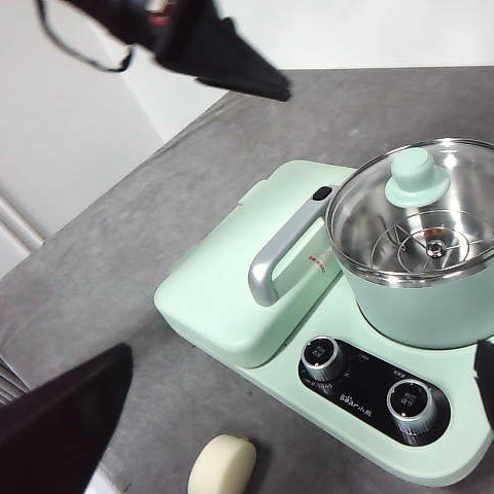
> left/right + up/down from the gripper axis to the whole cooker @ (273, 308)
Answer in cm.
Move the gripper 2.7 centimetres to the left and 13.3 centimetres down.
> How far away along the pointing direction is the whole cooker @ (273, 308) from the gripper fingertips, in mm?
Close to 268 millimetres.
